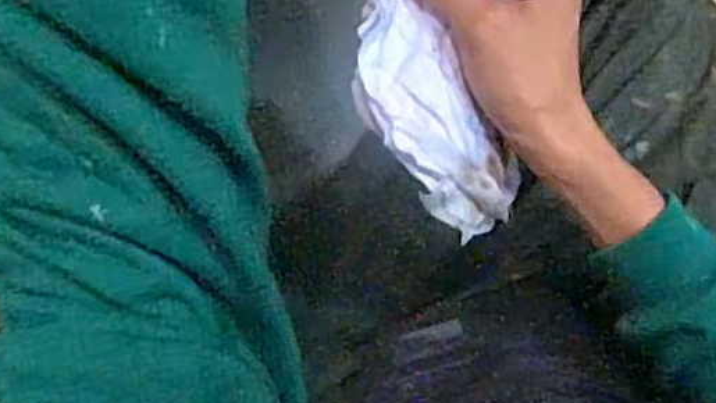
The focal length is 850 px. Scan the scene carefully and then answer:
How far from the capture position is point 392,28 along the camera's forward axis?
428 millimetres

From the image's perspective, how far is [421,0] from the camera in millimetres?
427

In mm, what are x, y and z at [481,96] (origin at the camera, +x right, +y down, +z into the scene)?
(61, -50, 411)

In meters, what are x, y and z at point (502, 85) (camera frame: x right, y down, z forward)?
(0.070, -0.055, 0.406)

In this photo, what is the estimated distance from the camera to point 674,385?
459 millimetres

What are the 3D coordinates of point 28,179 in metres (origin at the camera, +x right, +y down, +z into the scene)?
(-0.096, -0.006, 0.275)

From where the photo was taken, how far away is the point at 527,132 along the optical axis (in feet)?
1.361

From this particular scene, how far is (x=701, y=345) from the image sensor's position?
1.479 ft

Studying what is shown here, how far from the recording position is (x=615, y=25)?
2.075 ft

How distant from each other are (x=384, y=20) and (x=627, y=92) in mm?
271

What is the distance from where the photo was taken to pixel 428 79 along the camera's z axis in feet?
1.412

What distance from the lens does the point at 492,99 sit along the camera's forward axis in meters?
0.410

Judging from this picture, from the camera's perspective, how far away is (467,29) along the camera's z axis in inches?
15.67
